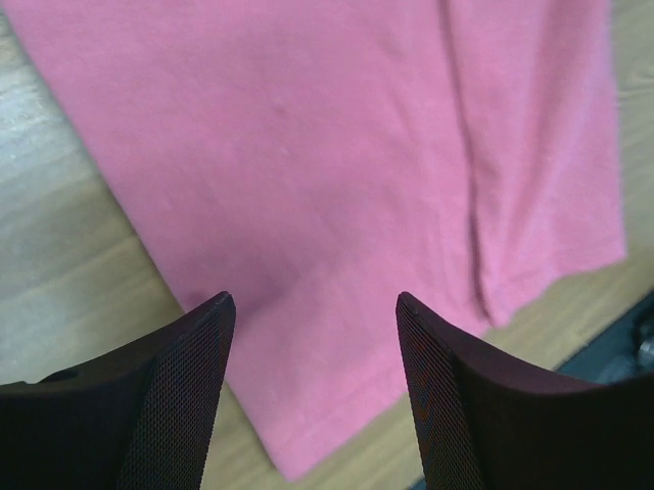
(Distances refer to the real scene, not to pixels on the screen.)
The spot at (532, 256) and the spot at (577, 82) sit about 10.3 centimeters from each other.
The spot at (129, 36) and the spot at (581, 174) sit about 25.3 centimeters from each other.
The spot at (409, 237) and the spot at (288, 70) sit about 9.7 centimeters from each other.
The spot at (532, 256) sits 25.1 centimeters from the camera.
